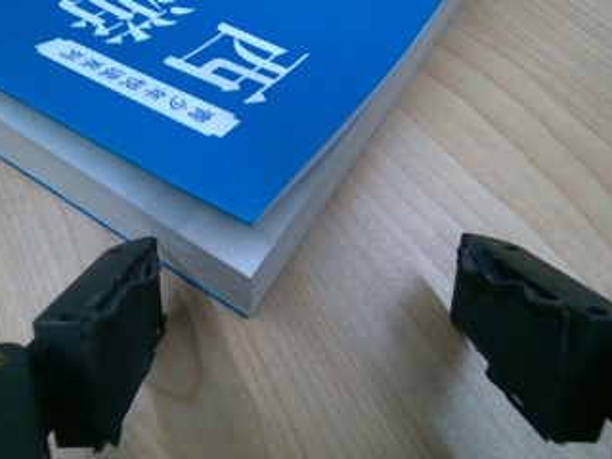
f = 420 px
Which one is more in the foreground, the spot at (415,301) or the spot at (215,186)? The closer one is the spot at (215,186).
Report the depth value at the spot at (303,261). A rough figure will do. 111 mm from the camera.
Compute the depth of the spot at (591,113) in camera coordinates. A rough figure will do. The spot at (591,113) sits about 140 mm away.
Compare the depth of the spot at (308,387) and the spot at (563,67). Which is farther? It would be the spot at (563,67).
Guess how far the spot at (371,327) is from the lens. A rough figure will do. It's roughly 106 mm from the lens.
